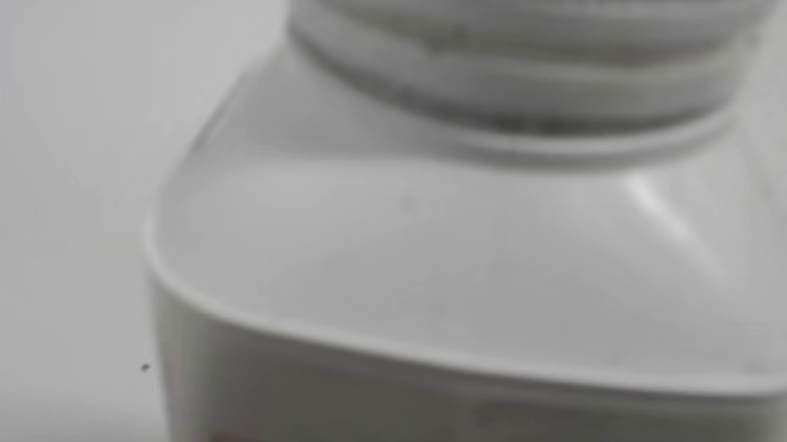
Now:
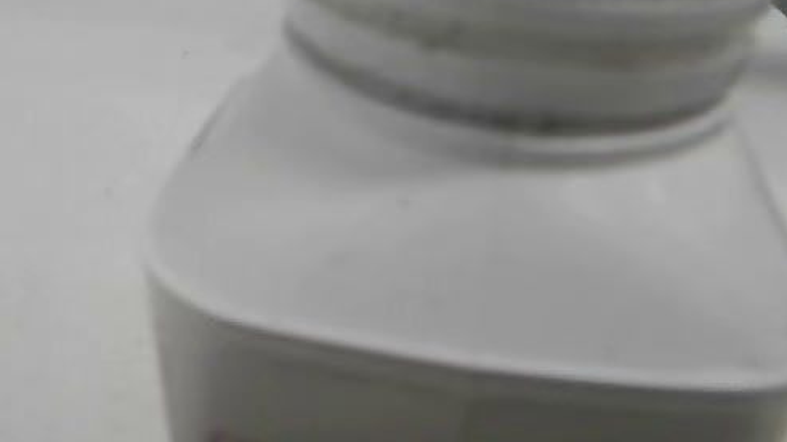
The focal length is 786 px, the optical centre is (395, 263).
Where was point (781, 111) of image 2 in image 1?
out of view
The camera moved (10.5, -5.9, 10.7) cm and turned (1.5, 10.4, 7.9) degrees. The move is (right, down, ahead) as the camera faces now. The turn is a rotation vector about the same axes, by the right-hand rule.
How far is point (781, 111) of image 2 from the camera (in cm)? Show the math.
In image 1: out of view, so can't triangulate
Estimated depth ≈ 32.7 cm
